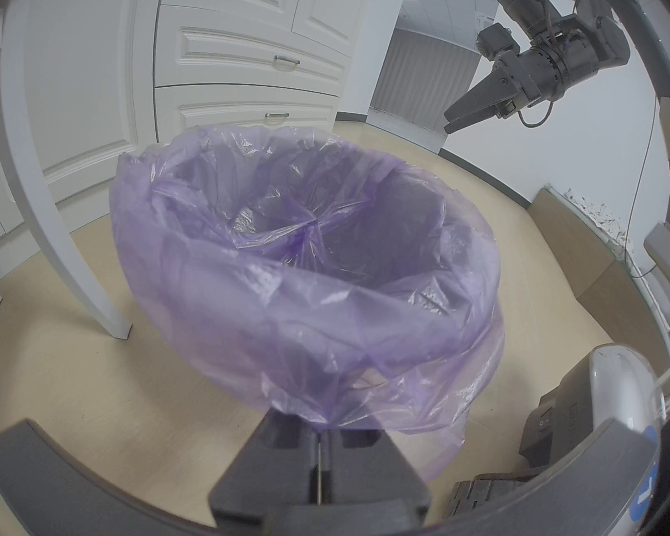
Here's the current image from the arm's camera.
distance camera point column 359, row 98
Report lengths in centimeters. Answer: 184.4 centimeters
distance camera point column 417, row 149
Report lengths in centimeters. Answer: 182.3 centimeters
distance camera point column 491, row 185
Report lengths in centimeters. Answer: 178.5 centimeters
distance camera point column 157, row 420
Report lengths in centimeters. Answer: 16.7 centimeters
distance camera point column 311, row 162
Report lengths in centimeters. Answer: 19.1 centimeters
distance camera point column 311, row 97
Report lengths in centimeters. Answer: 66.7 centimeters
